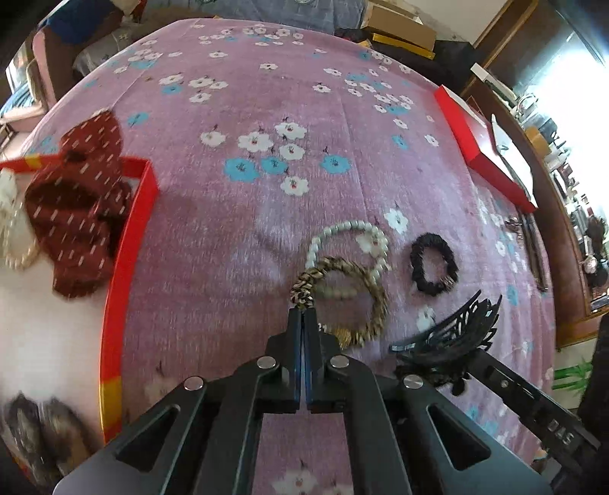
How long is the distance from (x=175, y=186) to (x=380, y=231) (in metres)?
0.152

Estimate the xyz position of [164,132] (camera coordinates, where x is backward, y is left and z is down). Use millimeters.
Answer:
(-151, 116, -102)

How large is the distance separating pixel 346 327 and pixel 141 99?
0.282 m

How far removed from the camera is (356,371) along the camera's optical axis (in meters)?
0.073

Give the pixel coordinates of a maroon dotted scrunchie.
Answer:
[76,213]

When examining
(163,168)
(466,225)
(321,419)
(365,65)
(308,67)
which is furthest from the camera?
(365,65)

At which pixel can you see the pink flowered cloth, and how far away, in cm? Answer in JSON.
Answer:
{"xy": [236, 236], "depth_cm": 13.9}

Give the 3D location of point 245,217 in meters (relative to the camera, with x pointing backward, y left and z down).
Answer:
(-0.145, 0.037, -0.023)

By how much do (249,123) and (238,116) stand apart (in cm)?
1.3

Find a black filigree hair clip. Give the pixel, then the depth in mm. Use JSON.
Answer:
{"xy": [452, 335], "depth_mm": 132}

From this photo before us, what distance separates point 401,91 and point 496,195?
9.32 inches

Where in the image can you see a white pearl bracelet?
(344, 228)

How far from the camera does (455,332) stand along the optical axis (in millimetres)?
133

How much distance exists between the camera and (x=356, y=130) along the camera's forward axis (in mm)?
212

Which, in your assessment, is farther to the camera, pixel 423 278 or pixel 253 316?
pixel 423 278

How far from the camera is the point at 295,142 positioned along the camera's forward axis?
18.2 cm

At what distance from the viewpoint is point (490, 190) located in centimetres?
27.4

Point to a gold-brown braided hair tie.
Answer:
[375, 300]

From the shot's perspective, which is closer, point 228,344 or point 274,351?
point 274,351

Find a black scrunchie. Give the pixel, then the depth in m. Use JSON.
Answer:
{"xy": [434, 264], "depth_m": 0.178}

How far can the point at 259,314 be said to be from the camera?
0.418 feet

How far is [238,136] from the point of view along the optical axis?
0.551 ft

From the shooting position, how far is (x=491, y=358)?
105 millimetres
